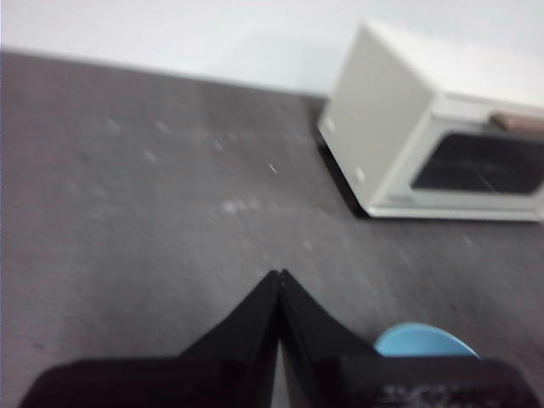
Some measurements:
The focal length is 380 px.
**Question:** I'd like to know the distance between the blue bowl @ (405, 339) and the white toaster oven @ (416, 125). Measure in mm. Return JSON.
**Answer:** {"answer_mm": 217}

